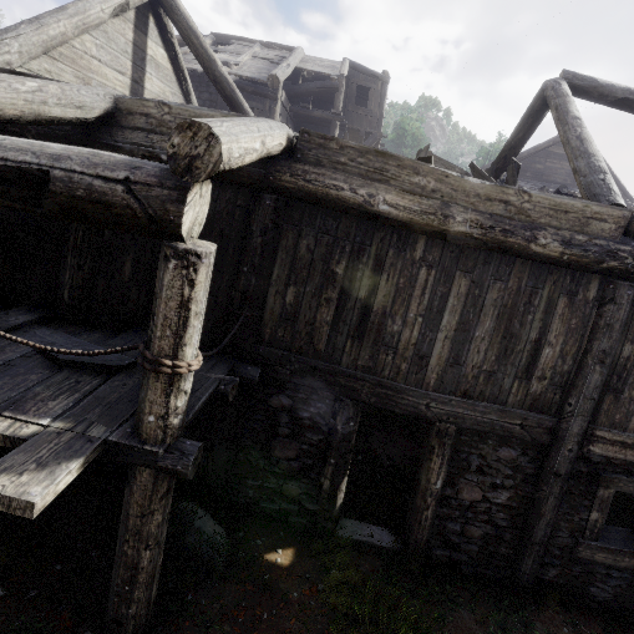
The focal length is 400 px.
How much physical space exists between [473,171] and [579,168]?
2358 mm

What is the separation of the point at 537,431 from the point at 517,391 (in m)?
0.64

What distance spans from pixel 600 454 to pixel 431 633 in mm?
3361

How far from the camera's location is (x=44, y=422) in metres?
3.64

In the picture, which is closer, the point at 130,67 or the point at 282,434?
the point at 282,434

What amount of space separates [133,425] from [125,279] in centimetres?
263

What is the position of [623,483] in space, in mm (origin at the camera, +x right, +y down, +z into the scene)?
(4452, 2422, 5343)

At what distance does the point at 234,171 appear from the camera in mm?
5186

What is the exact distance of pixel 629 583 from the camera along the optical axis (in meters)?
5.64

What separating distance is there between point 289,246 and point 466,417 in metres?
3.44

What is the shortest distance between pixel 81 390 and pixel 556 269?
577 centimetres

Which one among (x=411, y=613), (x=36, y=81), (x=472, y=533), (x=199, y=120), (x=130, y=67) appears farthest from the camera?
(x=130, y=67)

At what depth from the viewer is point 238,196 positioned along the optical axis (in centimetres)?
533

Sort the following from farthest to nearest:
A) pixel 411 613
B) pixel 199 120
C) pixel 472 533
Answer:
pixel 472 533 → pixel 411 613 → pixel 199 120

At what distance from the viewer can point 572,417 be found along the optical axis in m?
5.19

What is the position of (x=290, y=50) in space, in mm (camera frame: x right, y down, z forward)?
(-1240, -13713, 21468)

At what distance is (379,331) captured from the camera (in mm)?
5452

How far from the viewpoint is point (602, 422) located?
5.28 m

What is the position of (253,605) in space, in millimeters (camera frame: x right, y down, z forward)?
(-767, 3563, 4807)

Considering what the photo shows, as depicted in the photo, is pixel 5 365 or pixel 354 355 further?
pixel 354 355

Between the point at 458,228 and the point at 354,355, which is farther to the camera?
the point at 354,355

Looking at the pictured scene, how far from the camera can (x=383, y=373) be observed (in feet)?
18.2

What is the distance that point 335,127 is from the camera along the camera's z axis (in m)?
20.1
